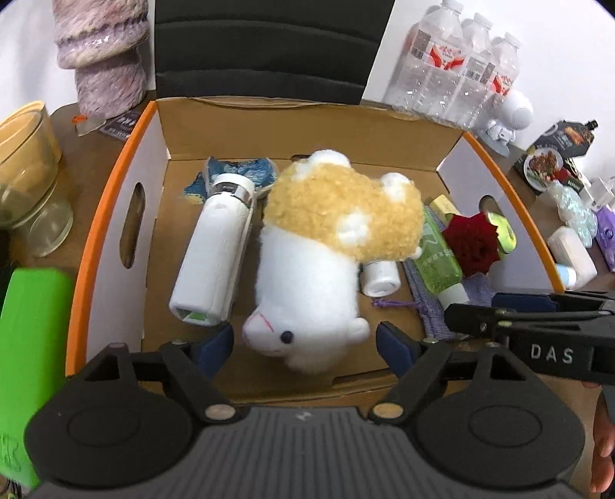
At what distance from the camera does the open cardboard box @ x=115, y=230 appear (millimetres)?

141 millimeters

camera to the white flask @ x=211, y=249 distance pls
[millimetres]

146 millimeters

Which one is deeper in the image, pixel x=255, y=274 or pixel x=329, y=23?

pixel x=329, y=23

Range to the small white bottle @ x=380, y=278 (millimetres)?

186 millimeters

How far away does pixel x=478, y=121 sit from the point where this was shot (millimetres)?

433 millimeters

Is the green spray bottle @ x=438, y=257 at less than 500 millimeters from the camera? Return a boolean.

true

